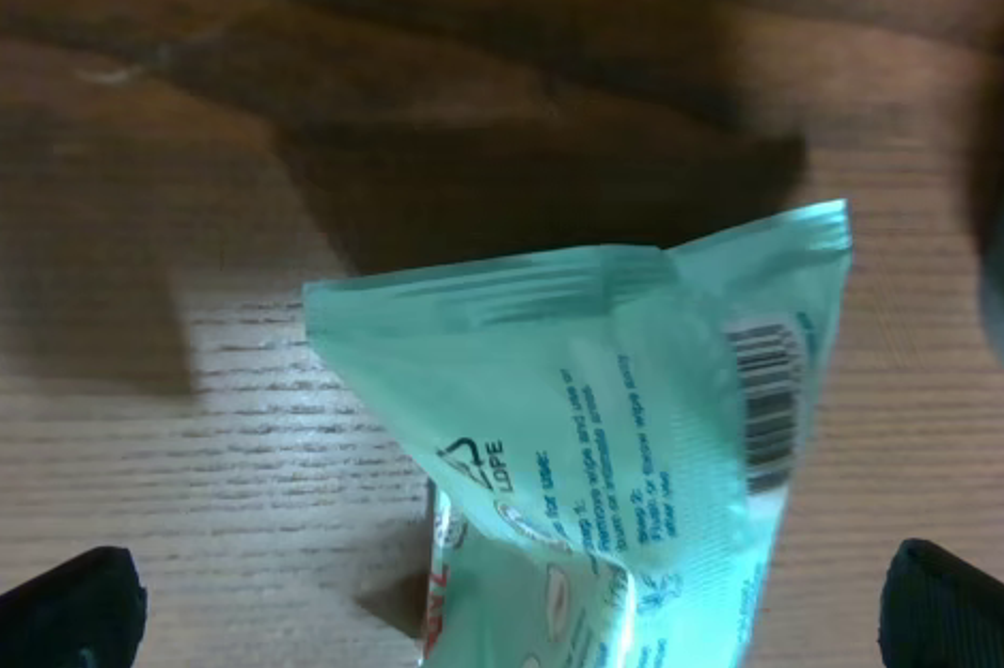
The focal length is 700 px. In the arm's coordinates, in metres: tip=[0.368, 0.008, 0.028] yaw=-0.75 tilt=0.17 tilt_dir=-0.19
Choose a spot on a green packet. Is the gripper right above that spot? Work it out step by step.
Green packet: pixel (584, 376)
Going straight down, the gripper lands at: (432, 443)
Offset right in the image ≈ 0.017 m
Offset up in the image ≈ 0.028 m
Image right, in the arm's axes = (cos(yaw), sin(yaw)) = (cos(-0.75), sin(-0.75)) = (0.732, -0.682)
Image up, in the arm's axes = (-sin(yaw), cos(yaw)) = (0.682, 0.732)
Move = offset right * image right + offset up * image up = 0.017 * (0.732, -0.682) + 0.028 * (0.682, 0.732) = (0.032, 0.009) m
Goal = tip + move = (0.368, 0.008) + (0.032, 0.009) = (0.400, 0.017) m
Distance to move = sqrt(0.032^2 + 0.009^2) = 0.033 m
Lined up (within 0.02 m)? 0.033 >= 0.02, so no
